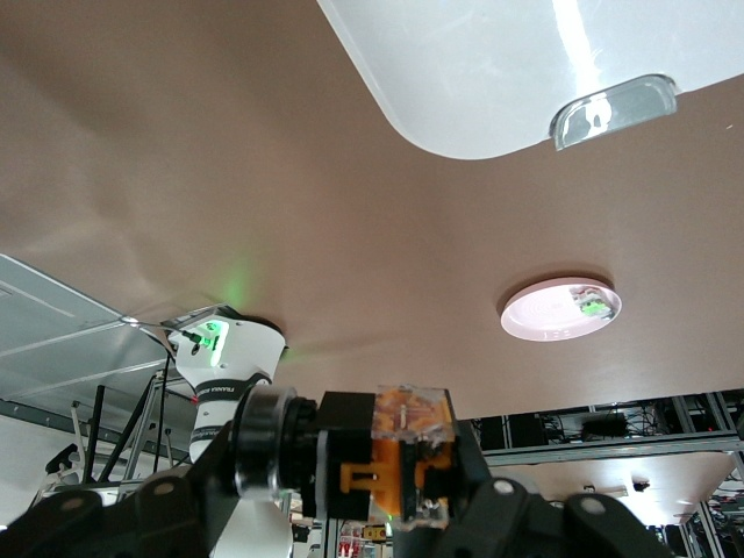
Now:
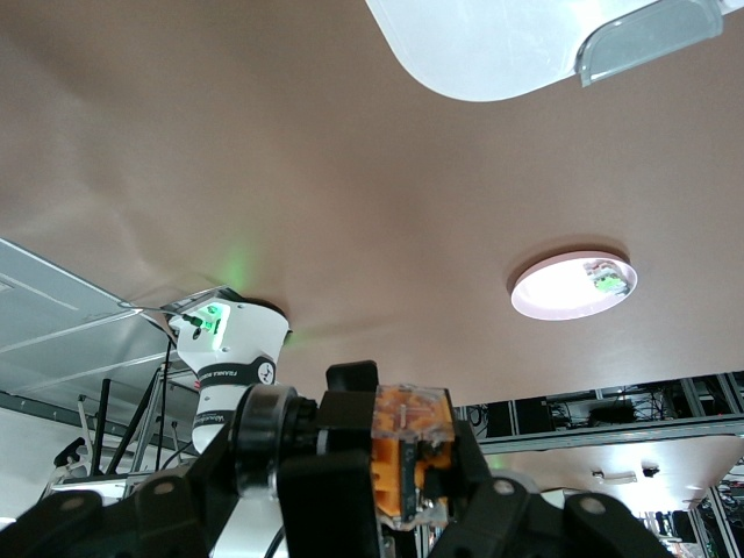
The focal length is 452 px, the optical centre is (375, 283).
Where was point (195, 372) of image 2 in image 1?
[193, 386]
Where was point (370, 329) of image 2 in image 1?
[364, 346]
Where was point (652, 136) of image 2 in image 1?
[632, 175]
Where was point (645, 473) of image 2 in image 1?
[636, 488]
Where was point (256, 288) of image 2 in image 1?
[254, 306]
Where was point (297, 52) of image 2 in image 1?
[297, 96]
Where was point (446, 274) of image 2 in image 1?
[439, 297]
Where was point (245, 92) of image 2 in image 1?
[248, 130]
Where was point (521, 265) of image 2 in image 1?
[510, 289]
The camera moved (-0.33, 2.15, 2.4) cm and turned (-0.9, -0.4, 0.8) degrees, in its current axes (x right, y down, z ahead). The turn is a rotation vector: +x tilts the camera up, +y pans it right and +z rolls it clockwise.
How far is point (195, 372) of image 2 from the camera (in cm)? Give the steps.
In image 1: (193, 386)
Lens distortion: small
With the camera's turn undone = (193, 386) rotated by (0.9, 0.4, -0.8) degrees = (199, 381)
Shift in y = 381 - 372 = 9 px, too small to triangulate
Depth ~ 75.6 cm
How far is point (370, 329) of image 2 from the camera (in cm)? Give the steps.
In image 1: (364, 346)
Lens distortion: small
With the camera's turn undone = (364, 346) rotated by (0.9, 0.4, -0.8) degrees = (368, 339)
Shift in y = 339 - 329 = 10 px
Pixels from centre = 339 - 283 = 56 px
Depth = (focal length * move down - pixels from centre * move ahead) / shift = (452 * 2.15 - 56 * 2.4) / 10 = (971.8 - 134.4) / 10 = 837.4 / 10 = 83.7 cm
